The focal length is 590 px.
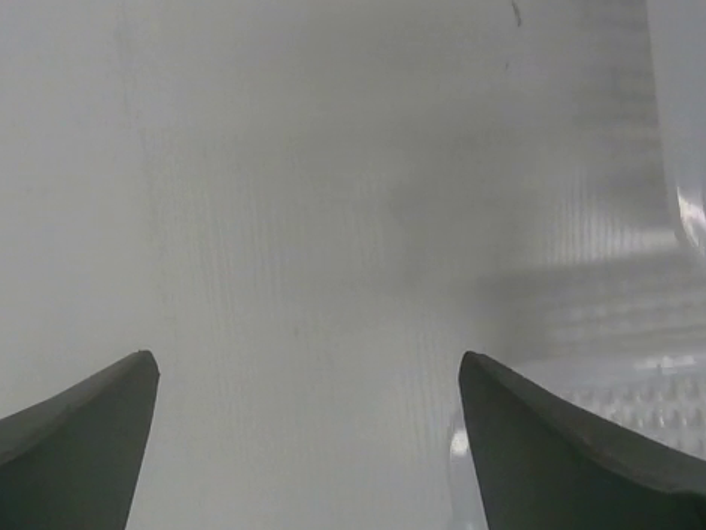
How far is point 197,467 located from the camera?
1.226 ft

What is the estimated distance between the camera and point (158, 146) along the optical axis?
0.343 meters

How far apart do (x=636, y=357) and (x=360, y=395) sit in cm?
14.4

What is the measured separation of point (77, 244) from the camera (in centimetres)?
36.8

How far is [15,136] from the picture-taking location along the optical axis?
366 millimetres

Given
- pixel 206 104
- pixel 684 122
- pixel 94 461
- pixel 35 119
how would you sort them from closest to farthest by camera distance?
pixel 94 461, pixel 684 122, pixel 206 104, pixel 35 119

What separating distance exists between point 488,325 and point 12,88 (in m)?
0.324

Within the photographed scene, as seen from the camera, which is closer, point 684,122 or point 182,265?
point 684,122

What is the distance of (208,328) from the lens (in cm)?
35.5

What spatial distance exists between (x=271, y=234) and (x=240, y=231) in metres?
0.020

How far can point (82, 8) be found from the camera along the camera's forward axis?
1.118 ft

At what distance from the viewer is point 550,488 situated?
97mm

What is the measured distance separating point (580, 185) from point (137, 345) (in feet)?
0.903

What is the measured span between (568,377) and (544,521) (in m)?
0.220

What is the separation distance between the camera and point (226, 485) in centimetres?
37.1

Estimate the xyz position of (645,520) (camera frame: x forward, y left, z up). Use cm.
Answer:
(7.0, -3.5, -3.0)

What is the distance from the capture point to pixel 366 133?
0.314m

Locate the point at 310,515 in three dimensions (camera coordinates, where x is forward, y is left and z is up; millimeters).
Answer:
(359, 27, -158)

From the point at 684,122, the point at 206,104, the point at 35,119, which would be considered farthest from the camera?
the point at 35,119

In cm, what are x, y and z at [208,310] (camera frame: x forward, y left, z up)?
(35.3, 8.9, -2.8)

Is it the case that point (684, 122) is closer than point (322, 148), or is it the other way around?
point (684, 122)

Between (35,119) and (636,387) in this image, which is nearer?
(636,387)

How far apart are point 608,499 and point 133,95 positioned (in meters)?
0.336
